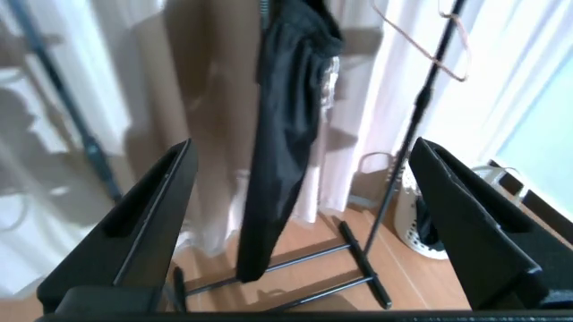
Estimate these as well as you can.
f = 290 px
Is the separation between the surface at x=277, y=266 and the camera under 88 cm?

No.

Can you tell me which is farther away, the surface at x=100, y=26 or the surface at x=485, y=64? Reply in plain English.

The surface at x=485, y=64 is farther.

what is distance between the surface at x=277, y=266 and the surface at x=504, y=60
Report lengths in cm. Reply in plain English.

It's about 121.7 cm.

Is the surface at x=557, y=149 in excess of 70 cm from the lens?

Yes.

Let me know the depth of the surface at x=504, y=60. Report lengths in cm. Reply in plain English.

112.1 cm, roughly.

how far away is the surface at x=512, y=46 from the camera in this shot
Report lengths in cm. Reply in plain English.

I'd say 108.2 cm.

